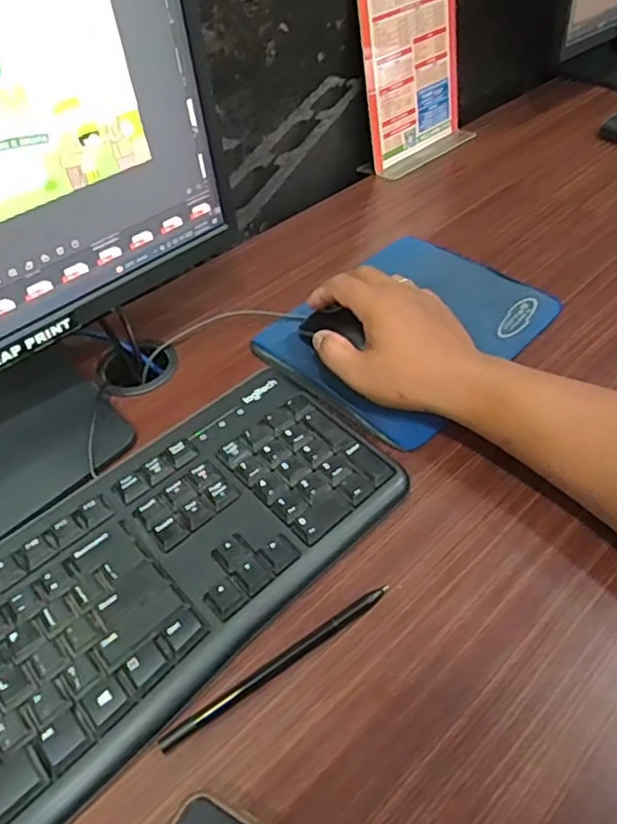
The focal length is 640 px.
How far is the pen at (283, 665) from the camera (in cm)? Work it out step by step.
Opposite edges: (159, 747), (388, 588)
True size across the line of sight ≈ 14.9 cm
Size in the image = √((388 - 159)² + (747 - 588)²) = 279 px
Distance = focal length × true size / size in the image = 640 × 14.9 / 279 = 34.2 cm
